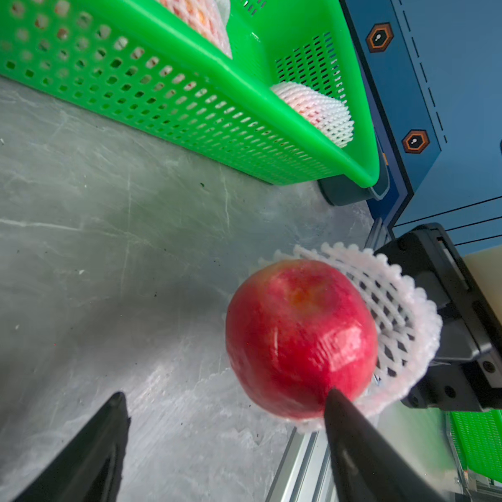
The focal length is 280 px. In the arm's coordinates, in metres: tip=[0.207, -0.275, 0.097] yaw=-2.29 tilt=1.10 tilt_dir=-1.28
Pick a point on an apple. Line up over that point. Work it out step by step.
Apple: pixel (301, 339)
Where the gripper would land: (115, 392)
Offset right in the image: about 0.012 m
Offset up in the image: about 0.020 m
Image right, in the arm's axes = (cos(yaw), sin(yaw)) = (cos(-2.29), sin(-2.29)) = (-0.659, -0.752)
Image up, in the arm's axes = (-sin(yaw), cos(yaw)) = (0.752, -0.659)
Move = offset right * image right + offset up * image up = 0.012 * (-0.659, -0.752) + 0.020 * (0.752, -0.659) = (0.007, -0.022) m
Goal = tip + move = (0.207, -0.275) + (0.007, -0.022) = (0.214, -0.297) m
Length of the move = sqrt(0.007^2 + (-0.022)^2) = 0.023 m
Already lined up (within 0.02 m)? 0.023 >= 0.02, so no
